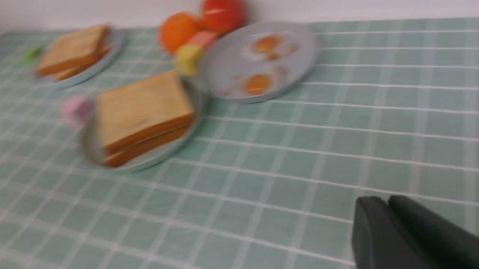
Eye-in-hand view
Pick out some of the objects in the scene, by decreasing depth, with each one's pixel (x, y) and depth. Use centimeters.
1. green object: [30, 55], 73.9 cm
2. gray plate: [116, 37], 68.4 cm
3. bread slice: [106, 49], 65.2 cm
4. bread slice: [82, 48], 64.6 cm
5. orange fruit: [176, 30], 58.3 cm
6. pink block: [206, 39], 56.6 cm
7. gray plate: [226, 59], 56.3 cm
8. fried egg: [268, 47], 55.2 cm
9. yellow block: [188, 57], 54.8 cm
10. pink block: [77, 110], 52.5 cm
11. fried egg: [265, 79], 49.8 cm
12. gray plate: [89, 143], 49.3 cm
13. bread slice: [127, 115], 46.0 cm
14. bread slice: [118, 159], 45.3 cm

